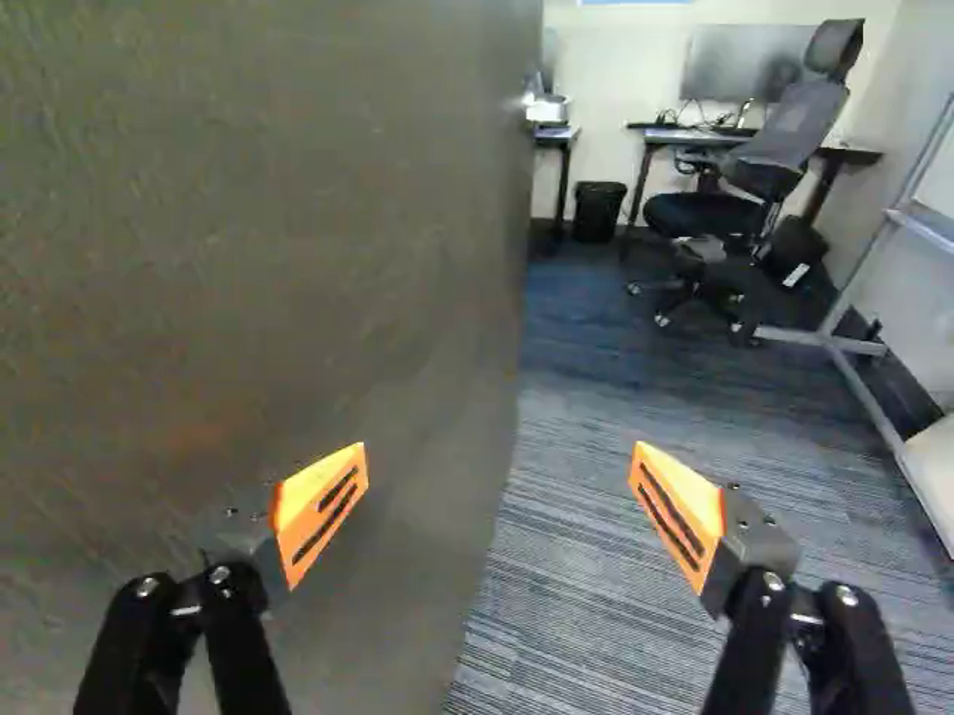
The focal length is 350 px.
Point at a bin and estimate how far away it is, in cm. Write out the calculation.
Location: (599, 209)
Edge pixels: (575, 211), (619, 213)
Size in pixels = √((619 - 575)² + (213 - 211)²) = 44 px
Real size ≈ 33.5 cm
Distance = focal length × real size / size in pixels = 350 × 33.5 / 44 = 266.5 cm
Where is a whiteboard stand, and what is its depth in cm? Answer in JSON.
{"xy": [860, 386], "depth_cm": 133.1}
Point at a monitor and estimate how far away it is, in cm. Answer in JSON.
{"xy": [738, 61], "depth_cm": 199.4}
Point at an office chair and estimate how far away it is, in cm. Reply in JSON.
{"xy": [729, 200], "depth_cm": 168.4}
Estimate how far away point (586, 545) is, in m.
0.996
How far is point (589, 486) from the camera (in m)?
1.140
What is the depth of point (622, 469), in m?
1.187
